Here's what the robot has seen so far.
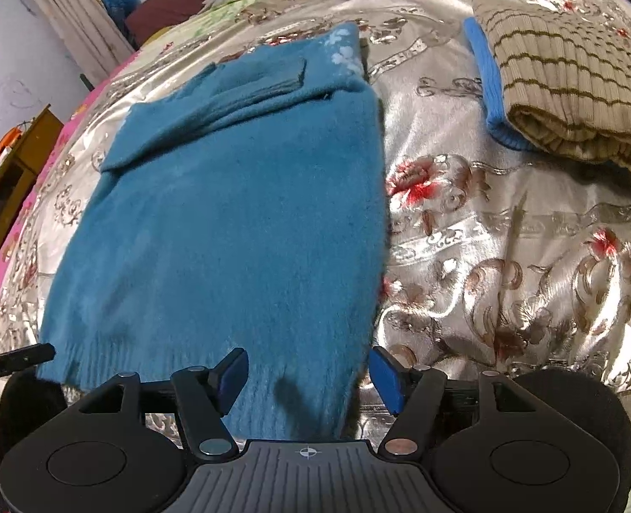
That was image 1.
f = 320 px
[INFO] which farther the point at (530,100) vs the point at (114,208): point at (114,208)
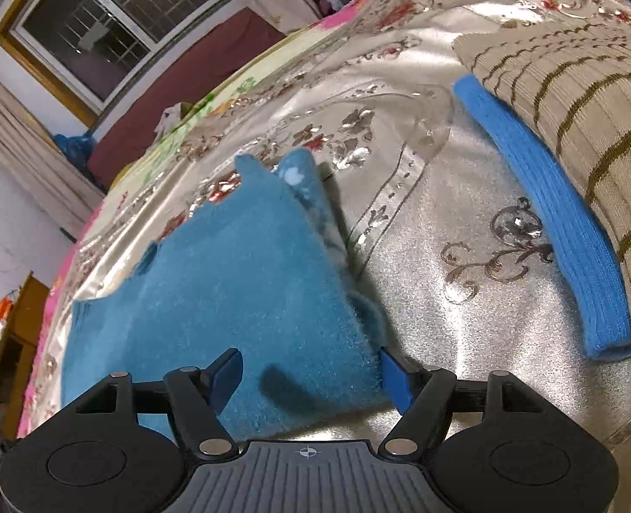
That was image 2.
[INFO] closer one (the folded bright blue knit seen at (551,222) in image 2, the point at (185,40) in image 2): folded bright blue knit seen at (551,222) in image 2
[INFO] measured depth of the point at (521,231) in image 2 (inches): 6.1
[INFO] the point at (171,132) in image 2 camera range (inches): 41.9
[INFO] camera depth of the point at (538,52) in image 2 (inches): 4.9
